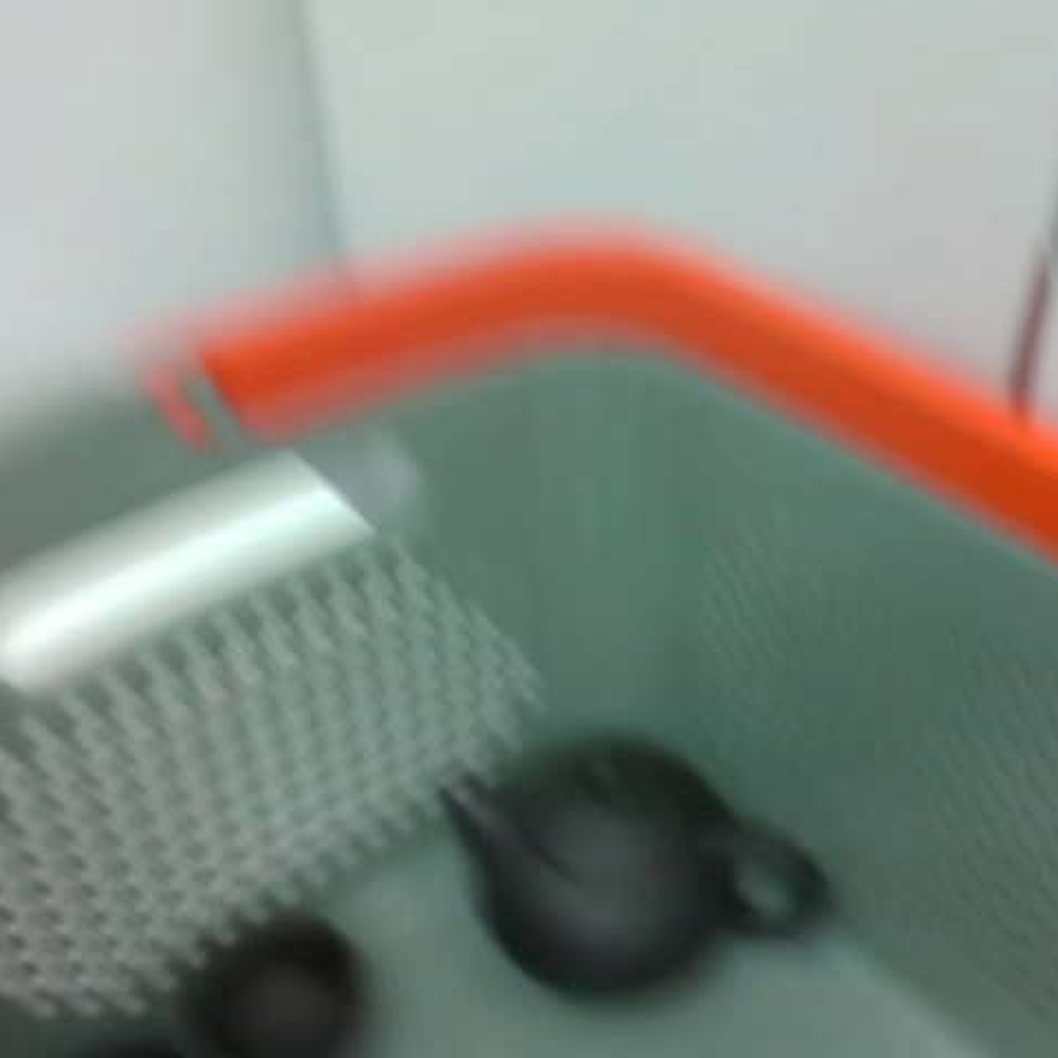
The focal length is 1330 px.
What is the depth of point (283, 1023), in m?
0.393
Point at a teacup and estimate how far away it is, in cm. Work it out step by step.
Location: (287, 992)
Opposite edges: (184, 986), (362, 986)
Apparent size = 362 - 184 = 178 px
Physical size ≈ 5.1 cm
Distance from the camera = focal length × physical size / apparent size = 1330 × 5.1 / 178 = 38.1 cm
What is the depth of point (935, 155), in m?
0.344
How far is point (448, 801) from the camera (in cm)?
42.7
